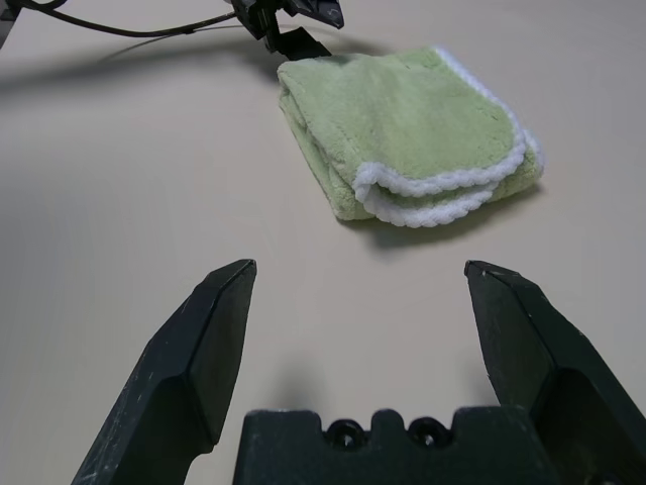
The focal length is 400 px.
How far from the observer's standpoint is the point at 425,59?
344mm

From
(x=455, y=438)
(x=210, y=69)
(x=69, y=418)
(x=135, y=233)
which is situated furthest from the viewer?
(x=210, y=69)

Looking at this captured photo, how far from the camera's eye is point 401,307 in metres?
0.23

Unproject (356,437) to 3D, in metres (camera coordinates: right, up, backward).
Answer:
(0.006, -0.032, -0.065)

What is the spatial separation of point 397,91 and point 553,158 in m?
0.13

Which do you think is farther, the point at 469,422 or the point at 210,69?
the point at 210,69

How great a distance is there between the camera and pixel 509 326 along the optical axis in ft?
0.32

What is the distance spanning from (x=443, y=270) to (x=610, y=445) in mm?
180

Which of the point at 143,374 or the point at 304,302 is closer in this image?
the point at 143,374

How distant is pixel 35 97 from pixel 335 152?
0.941 feet

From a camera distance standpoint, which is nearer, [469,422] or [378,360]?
[469,422]

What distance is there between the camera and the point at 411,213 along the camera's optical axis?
233mm

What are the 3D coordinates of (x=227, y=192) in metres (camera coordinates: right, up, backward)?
(-0.064, 0.035, -0.279)

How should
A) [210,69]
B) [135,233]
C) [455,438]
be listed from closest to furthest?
1. [455,438]
2. [135,233]
3. [210,69]

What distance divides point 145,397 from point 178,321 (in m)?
0.02

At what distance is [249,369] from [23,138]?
0.27m

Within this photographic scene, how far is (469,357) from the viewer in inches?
8.19

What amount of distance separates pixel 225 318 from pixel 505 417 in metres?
0.07

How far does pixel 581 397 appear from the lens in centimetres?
7.5

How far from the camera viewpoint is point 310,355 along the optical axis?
0.676 ft

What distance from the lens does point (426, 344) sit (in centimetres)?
21.3

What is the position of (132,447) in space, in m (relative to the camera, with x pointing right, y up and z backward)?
(-0.032, -0.035, -0.069)

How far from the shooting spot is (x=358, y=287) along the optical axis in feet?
0.77
